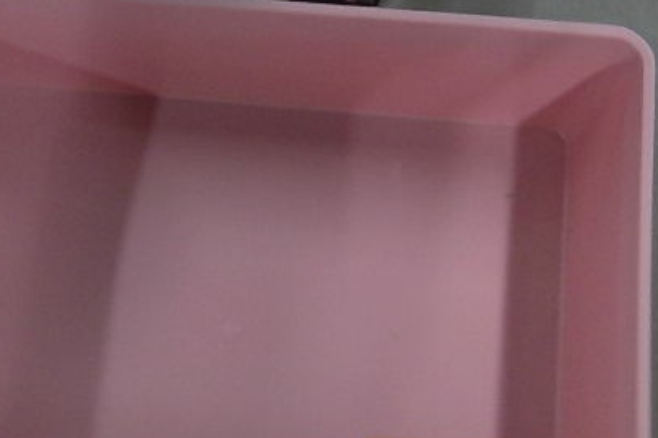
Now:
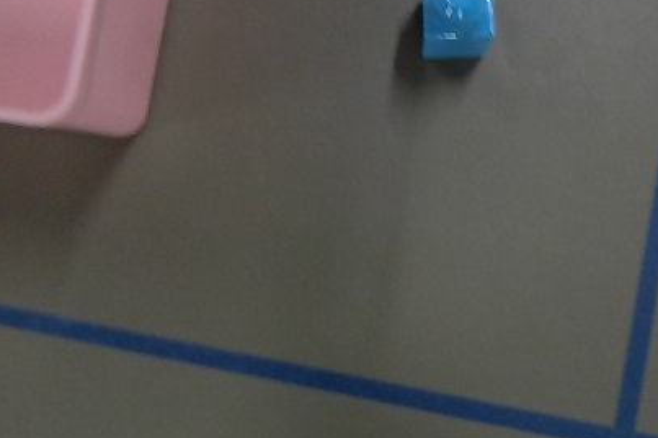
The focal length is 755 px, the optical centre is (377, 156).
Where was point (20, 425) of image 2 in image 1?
out of view
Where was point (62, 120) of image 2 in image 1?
out of view
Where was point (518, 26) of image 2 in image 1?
out of view
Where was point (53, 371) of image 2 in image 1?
out of view
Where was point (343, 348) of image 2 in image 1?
out of view
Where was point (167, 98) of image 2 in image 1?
out of view
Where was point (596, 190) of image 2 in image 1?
out of view
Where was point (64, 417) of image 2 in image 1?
out of view
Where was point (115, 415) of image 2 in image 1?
out of view
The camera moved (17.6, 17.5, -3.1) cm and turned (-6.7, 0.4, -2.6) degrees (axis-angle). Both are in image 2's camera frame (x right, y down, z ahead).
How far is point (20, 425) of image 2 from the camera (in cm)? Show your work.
Same point in image 1: out of view, so can't triangulate
Estimated depth ≈ 35.7 cm
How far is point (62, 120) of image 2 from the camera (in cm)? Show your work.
Same point in image 1: out of view, so can't triangulate
Estimated depth ≈ 27.4 cm
